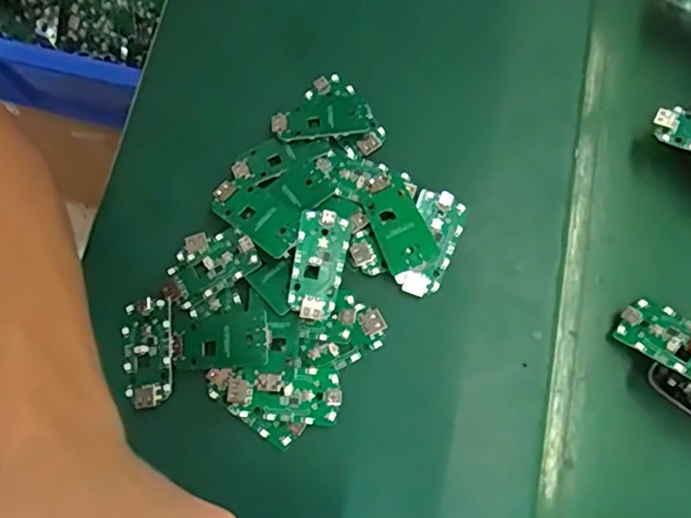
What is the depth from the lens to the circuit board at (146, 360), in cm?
33.8
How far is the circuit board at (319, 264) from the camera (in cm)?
33.7
